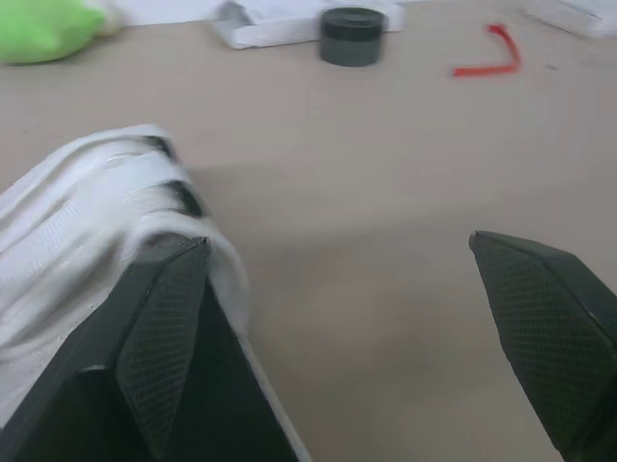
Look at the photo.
Q: Point (483, 256) is how far from the camera?
A) 14.0 cm
B) 29.6 cm
C) 20.4 cm
D) 9.6 cm
A: D
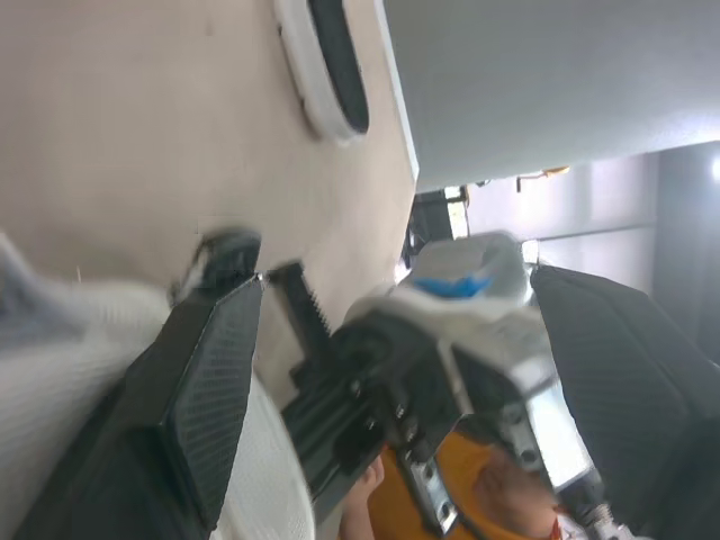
Q: Point (583, 420) is how far from the camera?
A) 41.6 cm
B) 8.0 cm
C) 13.8 cm
D) 24.0 cm
A: B
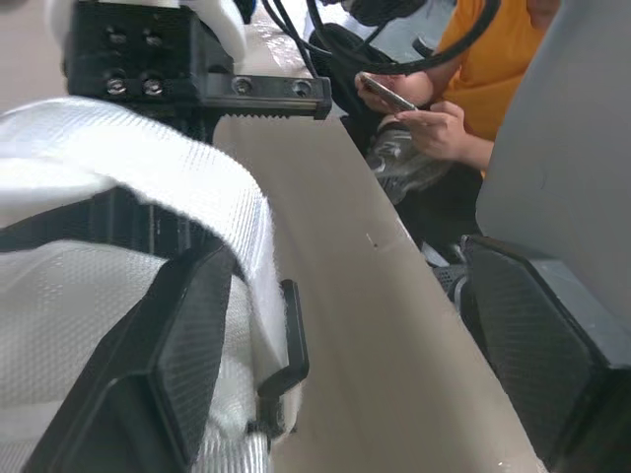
Q: Point (348, 370) is how far from the camera?
A) 8.5 cm
B) 16.5 cm
A: B
